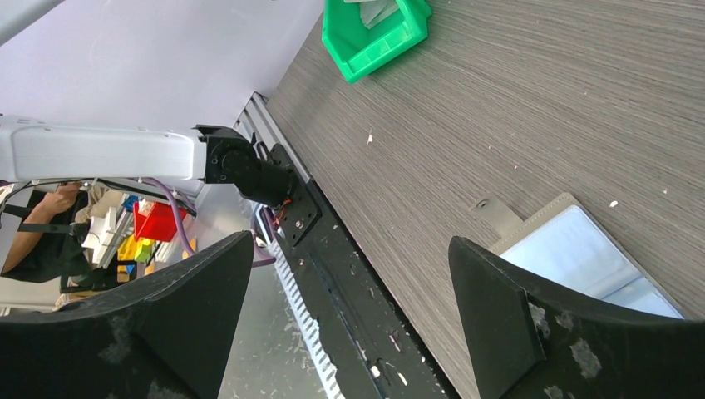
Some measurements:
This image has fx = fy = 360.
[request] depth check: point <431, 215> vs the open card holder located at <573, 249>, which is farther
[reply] Point <431, 215>
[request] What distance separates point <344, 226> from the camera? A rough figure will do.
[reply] 46 cm
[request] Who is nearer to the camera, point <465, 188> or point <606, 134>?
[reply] Point <606, 134>
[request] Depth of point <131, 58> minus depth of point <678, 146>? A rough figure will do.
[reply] 39 cm
